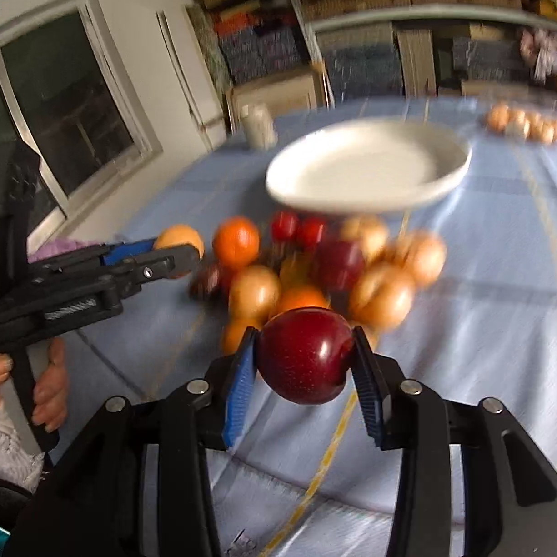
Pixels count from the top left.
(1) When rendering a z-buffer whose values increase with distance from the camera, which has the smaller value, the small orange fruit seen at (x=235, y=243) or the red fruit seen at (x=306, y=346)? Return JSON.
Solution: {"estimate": "the red fruit"}
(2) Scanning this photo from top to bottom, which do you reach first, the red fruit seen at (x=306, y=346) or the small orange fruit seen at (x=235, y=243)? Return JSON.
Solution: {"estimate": "the small orange fruit"}
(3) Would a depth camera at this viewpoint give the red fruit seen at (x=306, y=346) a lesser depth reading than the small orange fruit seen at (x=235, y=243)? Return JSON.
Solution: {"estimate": "yes"}
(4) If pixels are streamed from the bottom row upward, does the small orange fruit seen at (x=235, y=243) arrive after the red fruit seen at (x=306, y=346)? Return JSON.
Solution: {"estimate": "yes"}
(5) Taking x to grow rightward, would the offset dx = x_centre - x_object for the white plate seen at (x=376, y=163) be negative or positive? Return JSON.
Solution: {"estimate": "negative"}
